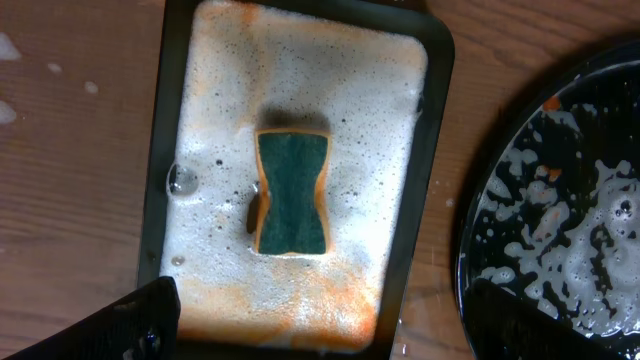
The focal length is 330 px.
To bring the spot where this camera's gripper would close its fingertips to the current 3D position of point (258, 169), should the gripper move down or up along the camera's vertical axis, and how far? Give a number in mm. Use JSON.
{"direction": "up", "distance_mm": 42}

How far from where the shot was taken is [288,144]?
0.222m

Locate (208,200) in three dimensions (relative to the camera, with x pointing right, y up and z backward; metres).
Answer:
(-0.086, -0.015, -0.245)

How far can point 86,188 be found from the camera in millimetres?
242

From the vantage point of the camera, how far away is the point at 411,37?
24.5 cm

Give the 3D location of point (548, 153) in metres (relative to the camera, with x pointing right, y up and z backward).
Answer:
(0.189, 0.023, -0.270)

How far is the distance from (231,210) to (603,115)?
316mm

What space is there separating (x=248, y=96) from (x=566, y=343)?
0.739 ft

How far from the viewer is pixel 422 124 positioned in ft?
0.837

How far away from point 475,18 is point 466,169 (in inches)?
4.74

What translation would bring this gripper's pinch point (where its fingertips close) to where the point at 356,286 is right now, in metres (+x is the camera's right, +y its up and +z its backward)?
(0.028, -0.052, -0.169)

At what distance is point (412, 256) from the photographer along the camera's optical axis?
271 mm

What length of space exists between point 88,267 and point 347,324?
0.210 metres

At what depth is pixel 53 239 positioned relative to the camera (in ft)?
0.803

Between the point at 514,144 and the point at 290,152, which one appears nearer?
the point at 290,152

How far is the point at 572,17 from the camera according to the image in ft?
0.865

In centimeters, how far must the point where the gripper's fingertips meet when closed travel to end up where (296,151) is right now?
14.0

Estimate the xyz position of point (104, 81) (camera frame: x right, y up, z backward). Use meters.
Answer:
(-0.159, 0.072, -0.234)

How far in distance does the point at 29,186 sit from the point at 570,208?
0.436m

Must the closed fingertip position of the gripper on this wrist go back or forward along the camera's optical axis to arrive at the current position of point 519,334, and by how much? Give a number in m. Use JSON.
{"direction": "back", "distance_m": 0.025}

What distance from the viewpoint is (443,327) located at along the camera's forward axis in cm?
29.2

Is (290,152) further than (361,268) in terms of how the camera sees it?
No

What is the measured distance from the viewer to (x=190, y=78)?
23.2cm

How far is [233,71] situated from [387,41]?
117 mm
